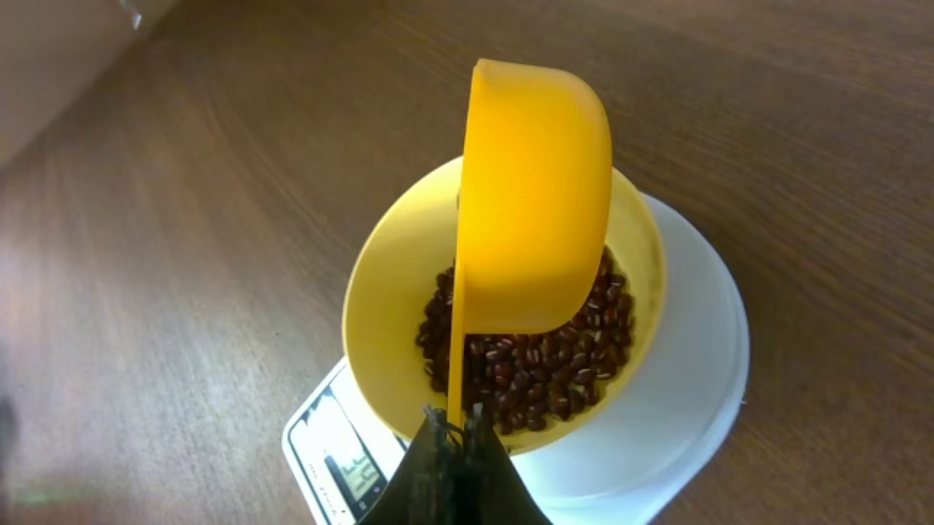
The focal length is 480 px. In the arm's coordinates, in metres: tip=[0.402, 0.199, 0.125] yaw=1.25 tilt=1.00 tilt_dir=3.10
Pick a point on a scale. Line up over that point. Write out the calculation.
Scale: at (631, 458)
Going straight down, the gripper lands at: (565, 477)
Gap right in the image ≈ 0.024 m
Gap up in the image ≈ 0.006 m
Image right, in the arm's axes = (cos(yaw), sin(yaw)) = (cos(1.25), sin(1.25)) = (0.315, 0.949)
Image up, in the arm's axes = (-sin(yaw), cos(yaw)) = (-0.949, 0.315)
Move = gap right × image right + gap up × image up = 0.024 × (0.315, 0.949) + 0.006 × (-0.949, 0.315) = (0.002, 0.025) m
Target = tip + move = (0.402, 0.199) + (0.002, 0.025) = (0.404, 0.224) m
Distance to move = √(0.002² + 0.025²) = 0.025 m
Lined up to begin with (within 0.02 m)? 0.025 ≥ 0.02, so no
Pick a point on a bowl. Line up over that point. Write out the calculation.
Bowl: at (406, 253)
Going straight down, the gripper lands at: (565, 477)
Gap right in the image ≈ -0.055 m
Gap up in the image ≈ 0.089 m
Image right, in the arm's axes = (cos(yaw), sin(yaw)) = (cos(1.25), sin(1.25)) = (0.315, 0.949)
Image up, in the arm's axes = (-sin(yaw), cos(yaw)) = (-0.949, 0.315)
Move = gap right × image right + gap up × image up = -0.055 × (0.315, 0.949) + 0.089 × (-0.949, 0.315) = (-0.102, -0.024) m
Target = tip + move = (0.402, 0.199) + (-0.102, -0.024) = (0.300, 0.175) m
Distance to move = √((-0.102)² + (-0.024)²) = 0.105 m
Lined up to begin with (within 0.02 m)? 0.105 ≥ 0.02, so no
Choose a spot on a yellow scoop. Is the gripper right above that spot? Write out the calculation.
Yellow scoop: at (536, 174)
Going straight down, the gripper lands at: (565, 477)
Gap right in the image ≈ 0.021 m, after correcting for the viewing angle (in raw pixels, the point is left of the landing spot)
Gap up in the image ≈ 0.054 m
Image right, in the arm's axes = (cos(yaw), sin(yaw)) = (cos(1.25), sin(1.25)) = (0.315, 0.949)
Image up, in the arm's axes = (-sin(yaw), cos(yaw)) = (-0.949, 0.315)
Move = gap right × image right + gap up × image up = 0.021 × (0.315, 0.949) + 0.054 × (-0.949, 0.315) = (-0.045, 0.037) m
Target = tip + move = (0.402, 0.199) + (-0.045, 0.037) = (0.357, 0.236) m
Distance to move = √((-0.045)² + 0.037²) = 0.058 m
Lined up (within 0.02 m)? 0.058 ≥ 0.02, so no
